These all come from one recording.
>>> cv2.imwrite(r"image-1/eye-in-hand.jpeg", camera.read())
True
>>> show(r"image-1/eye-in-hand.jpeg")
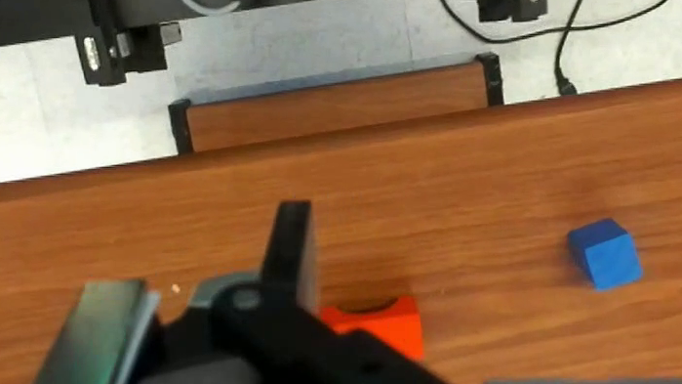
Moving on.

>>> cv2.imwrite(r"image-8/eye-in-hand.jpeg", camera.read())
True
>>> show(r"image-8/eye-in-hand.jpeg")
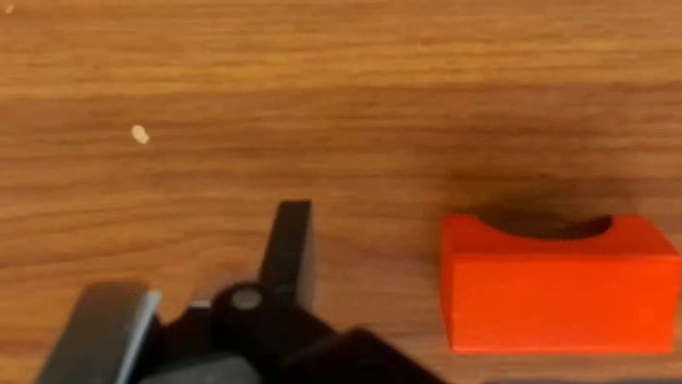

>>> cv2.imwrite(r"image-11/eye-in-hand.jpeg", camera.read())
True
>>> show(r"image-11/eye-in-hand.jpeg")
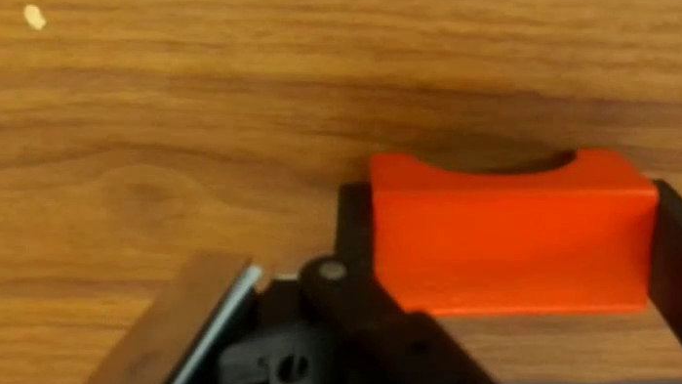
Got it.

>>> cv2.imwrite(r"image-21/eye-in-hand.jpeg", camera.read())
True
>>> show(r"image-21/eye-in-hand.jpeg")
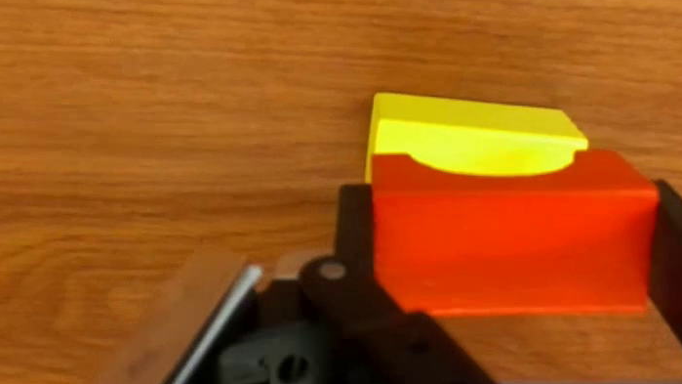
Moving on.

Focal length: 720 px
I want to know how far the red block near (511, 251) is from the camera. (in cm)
15.4
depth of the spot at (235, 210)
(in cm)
24.9
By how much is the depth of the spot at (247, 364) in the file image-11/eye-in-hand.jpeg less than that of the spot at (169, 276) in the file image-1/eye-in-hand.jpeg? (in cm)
35.1
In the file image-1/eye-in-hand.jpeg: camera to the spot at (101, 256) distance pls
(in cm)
46.1
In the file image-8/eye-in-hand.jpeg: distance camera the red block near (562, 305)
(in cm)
18.3
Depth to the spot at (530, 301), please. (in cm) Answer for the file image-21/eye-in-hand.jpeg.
15.7
